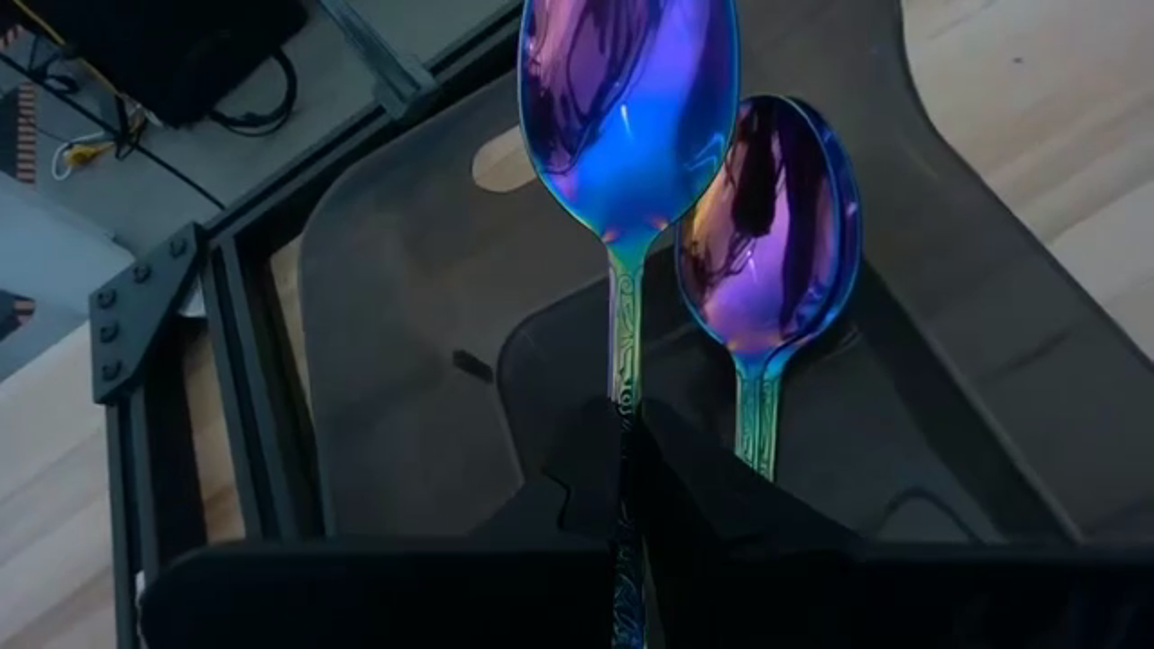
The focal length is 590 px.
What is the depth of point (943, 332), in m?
0.158
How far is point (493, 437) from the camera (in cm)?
19.0
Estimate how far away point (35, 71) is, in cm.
238.4
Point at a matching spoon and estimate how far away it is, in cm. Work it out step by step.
Position in the image: (776, 244)
Endpoints: (677, 243), (839, 313)
Size in pixels = √((839 - 677)² + (313 - 243)²) = 176 px
True size ≈ 4.3 cm
Depth = focal length · true size / size in pixels = 590 · 4.3 / 176 = 14.4 cm
